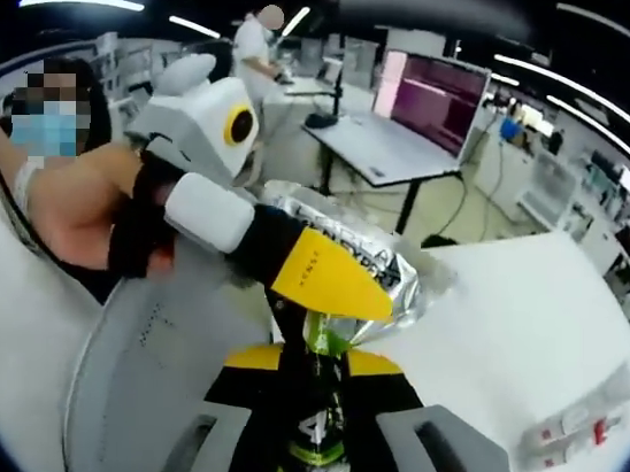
Is it the case that pixel (x=279, y=232) lies farther from the camera than pixel (x=488, y=170)? Write 1 for yes and 0 for no.
=> 0
Based on this photo, what's the distance between pixel (x=505, y=148) and pixel (x=279, y=232)?
=> 2833 mm.
Judging by depth only, is pixel (x=505, y=148) nearer to the viewer than pixel (x=366, y=231)? Write 1 for yes and 0 for no.
=> 0
